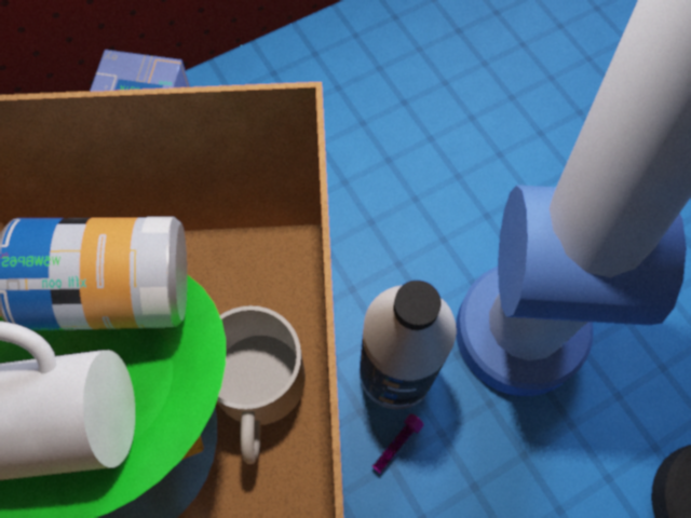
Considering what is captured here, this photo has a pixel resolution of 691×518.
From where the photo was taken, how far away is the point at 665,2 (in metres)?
0.281

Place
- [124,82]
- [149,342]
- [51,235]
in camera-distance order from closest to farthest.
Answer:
1. [51,235]
2. [149,342]
3. [124,82]

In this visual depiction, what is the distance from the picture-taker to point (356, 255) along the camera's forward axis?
0.661 metres

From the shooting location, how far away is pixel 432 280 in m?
0.652

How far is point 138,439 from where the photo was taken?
0.455 metres

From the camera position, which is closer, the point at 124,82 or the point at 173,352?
the point at 173,352

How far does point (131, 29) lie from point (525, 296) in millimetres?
773

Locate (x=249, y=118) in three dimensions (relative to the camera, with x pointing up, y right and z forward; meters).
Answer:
(0.101, -0.069, 0.499)

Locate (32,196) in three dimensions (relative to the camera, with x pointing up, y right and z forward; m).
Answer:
(0.053, -0.265, 0.589)

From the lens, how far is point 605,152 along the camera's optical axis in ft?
1.149

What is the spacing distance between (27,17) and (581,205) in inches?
30.56

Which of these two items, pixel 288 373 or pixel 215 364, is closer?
pixel 215 364

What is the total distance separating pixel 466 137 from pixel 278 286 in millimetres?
249

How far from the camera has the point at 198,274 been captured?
650mm

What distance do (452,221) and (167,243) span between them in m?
0.321

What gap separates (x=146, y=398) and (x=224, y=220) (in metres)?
0.222

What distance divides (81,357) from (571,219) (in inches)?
11.75

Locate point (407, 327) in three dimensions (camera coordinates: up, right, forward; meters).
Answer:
(-0.044, 0.040, 0.445)

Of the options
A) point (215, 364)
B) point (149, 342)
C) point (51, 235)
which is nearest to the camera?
point (51, 235)

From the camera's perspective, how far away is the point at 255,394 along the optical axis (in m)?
0.603

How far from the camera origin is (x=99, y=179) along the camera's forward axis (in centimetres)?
56.8

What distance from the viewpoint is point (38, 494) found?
1.428 ft
